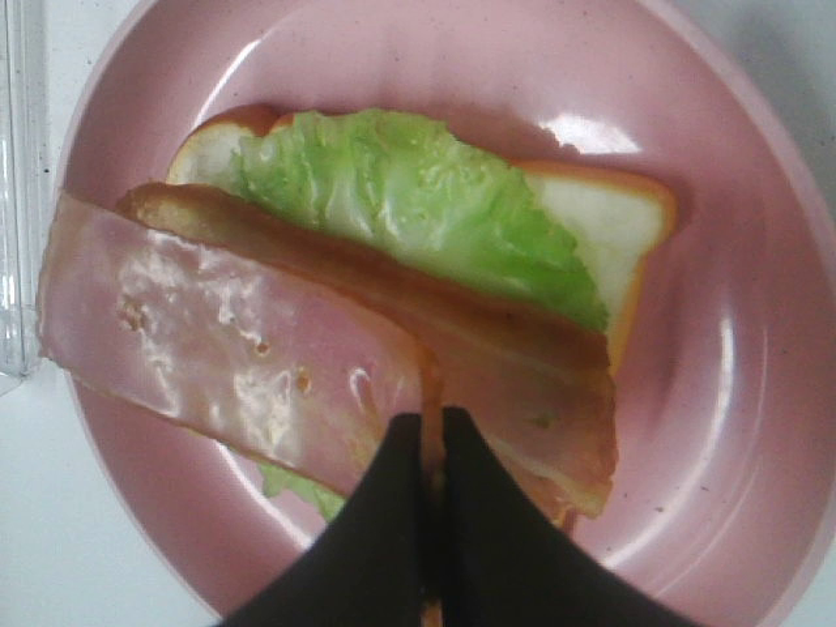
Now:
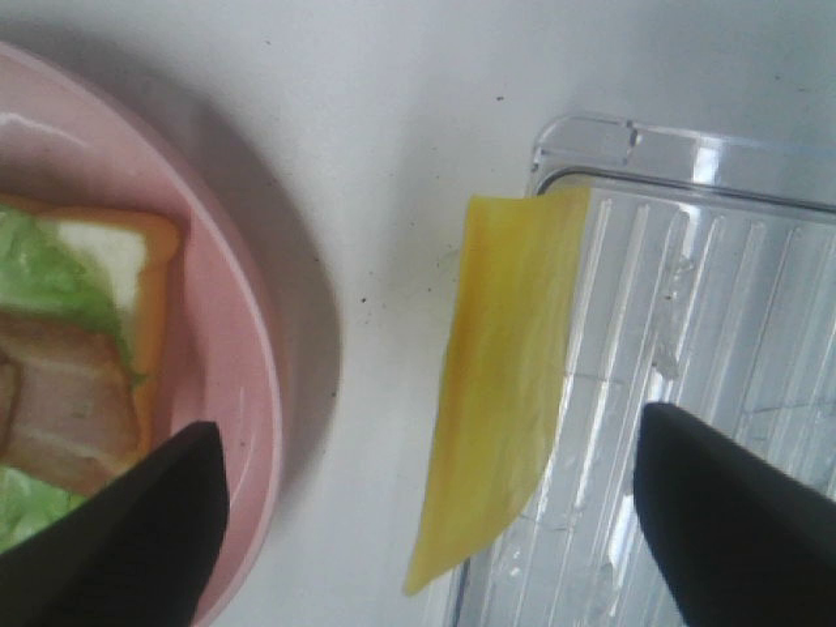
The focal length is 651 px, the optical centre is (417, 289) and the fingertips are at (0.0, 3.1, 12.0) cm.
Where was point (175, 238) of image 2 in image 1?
[674, 215]
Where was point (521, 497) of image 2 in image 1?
out of view
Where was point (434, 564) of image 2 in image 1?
out of view
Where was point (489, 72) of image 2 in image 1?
out of view
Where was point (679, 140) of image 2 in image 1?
out of view
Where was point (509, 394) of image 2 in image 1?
out of view
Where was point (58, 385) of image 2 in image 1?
[521, 383]
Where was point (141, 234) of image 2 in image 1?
[656, 204]
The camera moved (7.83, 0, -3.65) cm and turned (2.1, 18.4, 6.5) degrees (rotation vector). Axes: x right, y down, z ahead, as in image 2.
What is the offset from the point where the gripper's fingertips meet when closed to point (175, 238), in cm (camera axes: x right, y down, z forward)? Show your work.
Match in image 1: (674, 215)
Lens distortion: small
Corrected for the turn = (674, 215) rotated by (-2.1, -18.4, -6.5) degrees = (445, 228)
Parallax in x = 445 − 175 = 270 px
Pixels from centre = 445 − 417 = 28 px
Depth = (focal length × move right − pixels from centre × move ahead) / parallax = (651 × 7.83 − 28 × (-3.65)) / 270 = (5097.33 − (-102.2)) / 270 = 5199.53 / 270 = 19.3 cm
Right of the camera = (x − centre x) × depth / focal length = (175 − 417) × 19.3 / 651 = -7.2 cm
Down from the camera = (y − centre y) × depth / focal length = (238 − 289) × 19.3 / 651 = -1.5 cm
Offset = (right, down, depth) − fingertips = (-7.2, -1.5, 19.3) − (0.0, 3.1, 12.0) = (-7.2, -4.6, 7.3) cm
Would the fingertips close on that exact spot? no
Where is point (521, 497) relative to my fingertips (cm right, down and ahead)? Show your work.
Match in image 1: out of view, so can't triangulate
Depth ≈ 17.5 cm
Right of the camera = (x − centre x) × depth / focal length = (521 − 417) × 17.5 / 651 = 2.8 cm
Down from the camera = (y − centre y) × depth / focal length = (497 − 289) × 17.5 / 651 = 5.6 cm
Offset = (right, down, depth) − fingertips = (2.8, 5.6, 17.5) − (0.0, 3.1, 12.0) = (2.8, 2.5, 5.5) cm
Would the fingertips close on that exact spot? no
